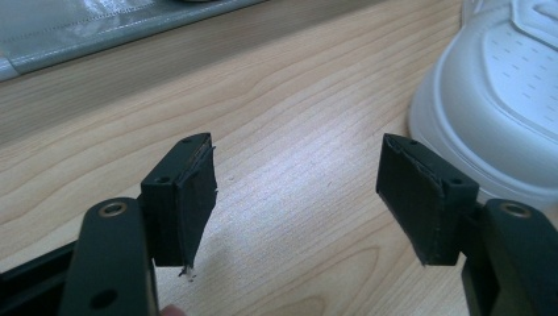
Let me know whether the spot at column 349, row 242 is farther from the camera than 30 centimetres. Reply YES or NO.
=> NO
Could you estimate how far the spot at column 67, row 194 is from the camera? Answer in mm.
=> 139 millimetres
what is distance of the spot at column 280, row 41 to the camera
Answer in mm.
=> 217 millimetres
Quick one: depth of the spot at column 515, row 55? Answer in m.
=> 0.149 metres
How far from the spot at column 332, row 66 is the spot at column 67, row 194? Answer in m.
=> 0.183 metres
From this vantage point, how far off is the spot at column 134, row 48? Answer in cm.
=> 19.1 centimetres
